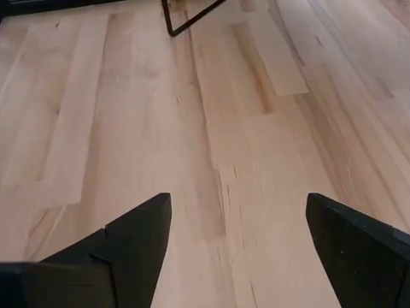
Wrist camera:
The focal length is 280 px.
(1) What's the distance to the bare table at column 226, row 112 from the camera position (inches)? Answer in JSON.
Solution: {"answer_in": 13.2}
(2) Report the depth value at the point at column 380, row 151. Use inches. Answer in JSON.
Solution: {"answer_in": 11.2}
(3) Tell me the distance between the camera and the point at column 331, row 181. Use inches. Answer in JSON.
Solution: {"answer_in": 10.6}
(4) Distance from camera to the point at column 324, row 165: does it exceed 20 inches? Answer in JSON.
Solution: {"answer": false}
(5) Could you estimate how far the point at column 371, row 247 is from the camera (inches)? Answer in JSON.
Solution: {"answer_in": 2.6}
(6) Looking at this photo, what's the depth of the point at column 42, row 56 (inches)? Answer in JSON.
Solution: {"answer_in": 17.2}
